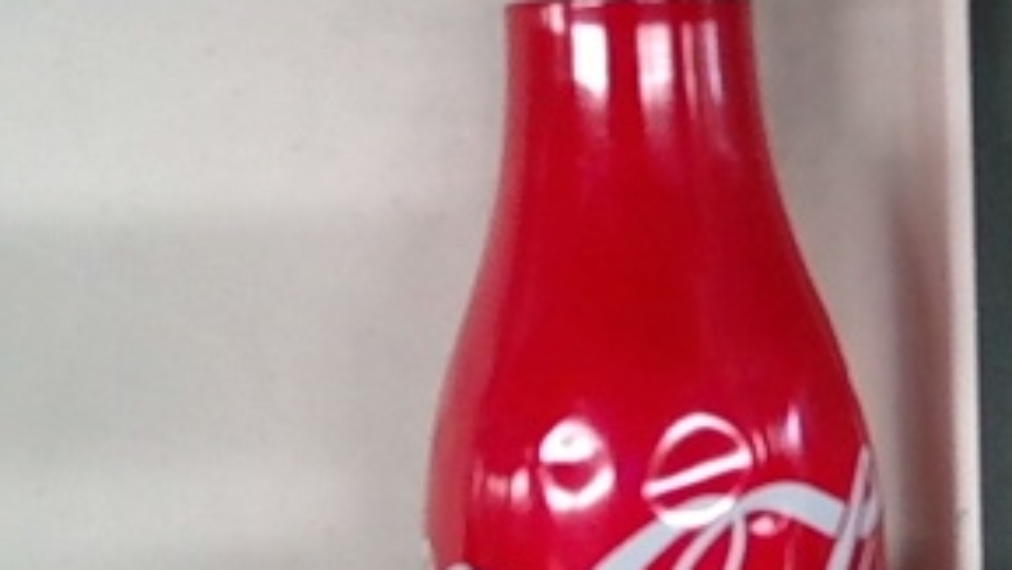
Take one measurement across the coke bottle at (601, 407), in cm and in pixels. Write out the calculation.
Real size ≈ 4.5 cm
Opposite edges: (442, 407), (859, 407)
Apparent size = 859 − 442 = 417 px
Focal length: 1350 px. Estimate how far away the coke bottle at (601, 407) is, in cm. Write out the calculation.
Depth = focal length × real size ÷ apparent size = 1350 × 4.5 ÷ 417 = 14.6 cm
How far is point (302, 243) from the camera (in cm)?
18.4
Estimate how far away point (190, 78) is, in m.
0.183
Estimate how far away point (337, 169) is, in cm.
18.3
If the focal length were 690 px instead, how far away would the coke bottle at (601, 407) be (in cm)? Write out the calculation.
Depth = focal length × real size ÷ apparent size = 690 × 4.5 ÷ 417 = 7.4 cm
